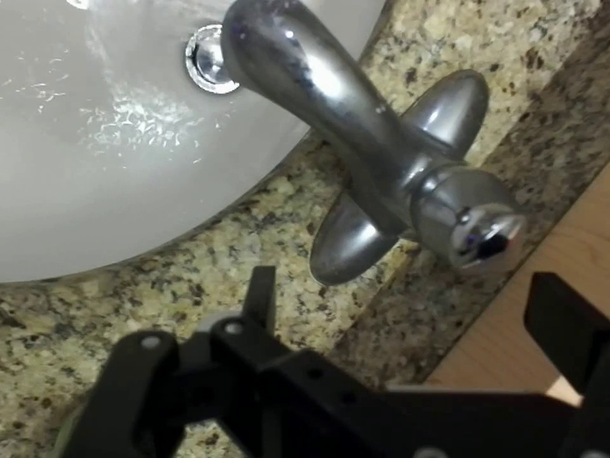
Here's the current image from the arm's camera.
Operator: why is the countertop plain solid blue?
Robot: it isn't blue, it's a speckled stone pattern in tan, grey and dark tones.
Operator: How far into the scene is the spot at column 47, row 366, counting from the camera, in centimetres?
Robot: 27.3 centimeters
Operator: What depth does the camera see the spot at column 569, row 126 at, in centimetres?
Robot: 27.7 centimeters
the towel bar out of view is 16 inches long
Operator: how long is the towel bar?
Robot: the towel bar is 16 inches long.
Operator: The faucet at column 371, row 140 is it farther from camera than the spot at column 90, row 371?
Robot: No
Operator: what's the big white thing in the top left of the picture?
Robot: that's a sink basin.
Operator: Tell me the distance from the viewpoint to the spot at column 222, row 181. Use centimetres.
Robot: 28.2 centimeters
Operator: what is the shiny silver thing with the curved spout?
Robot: it's a faucet.
